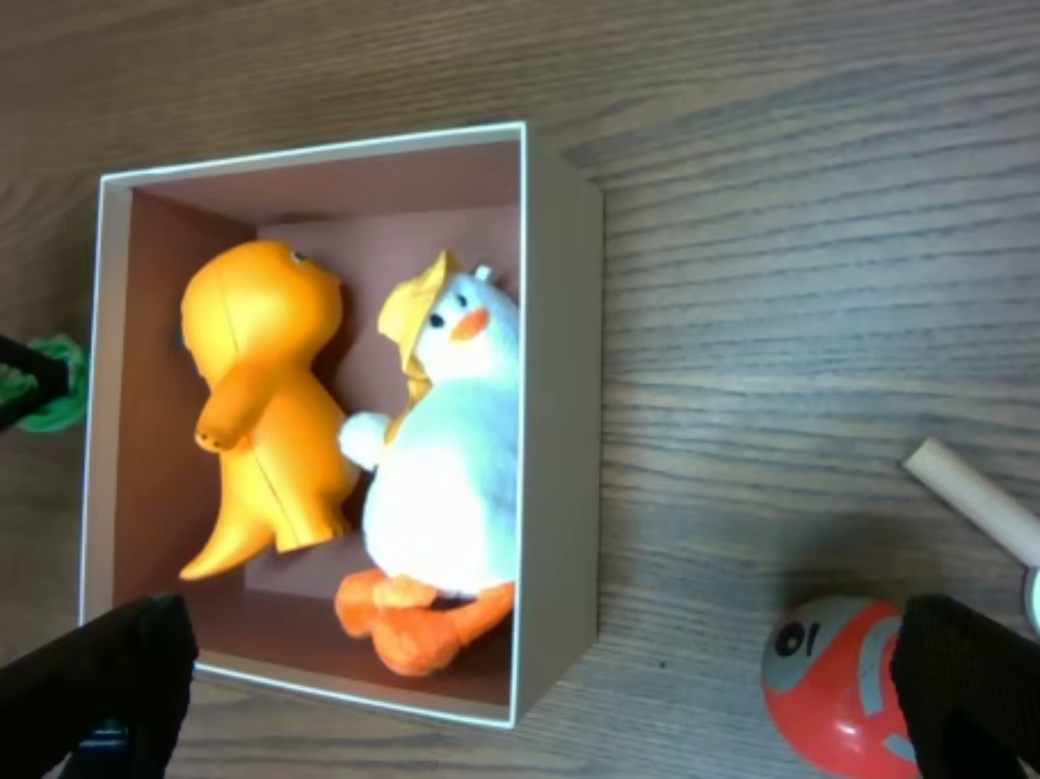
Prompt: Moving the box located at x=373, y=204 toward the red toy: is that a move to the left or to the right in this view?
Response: right

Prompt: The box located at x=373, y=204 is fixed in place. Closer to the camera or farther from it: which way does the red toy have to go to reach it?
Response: farther

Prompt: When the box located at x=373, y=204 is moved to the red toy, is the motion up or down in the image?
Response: down

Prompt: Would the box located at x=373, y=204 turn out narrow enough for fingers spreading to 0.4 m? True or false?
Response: true

